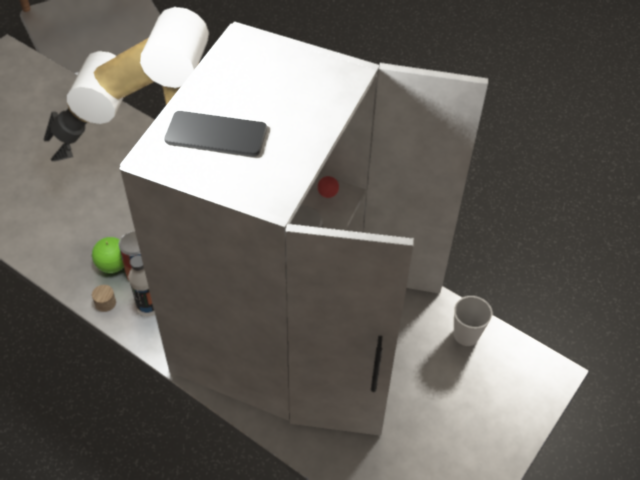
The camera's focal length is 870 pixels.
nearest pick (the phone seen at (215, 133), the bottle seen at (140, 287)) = phone
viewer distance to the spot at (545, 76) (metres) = 3.6
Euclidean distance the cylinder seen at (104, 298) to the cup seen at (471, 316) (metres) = 0.8
